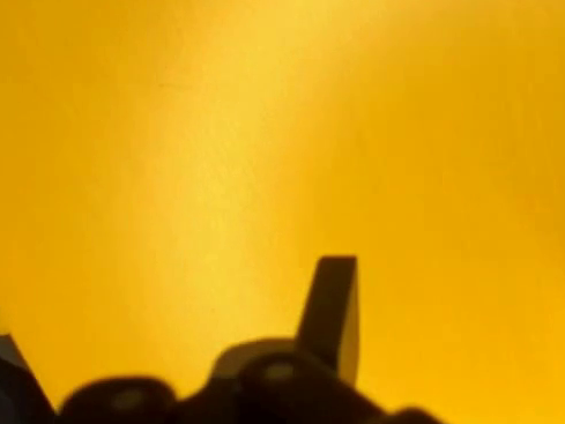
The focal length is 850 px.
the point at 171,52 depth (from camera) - 23.8 in
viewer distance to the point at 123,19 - 23.5 in
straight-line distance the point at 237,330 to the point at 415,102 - 10.3 in
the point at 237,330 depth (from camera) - 29.0 in
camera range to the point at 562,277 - 25.6 in
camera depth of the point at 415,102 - 23.3 in
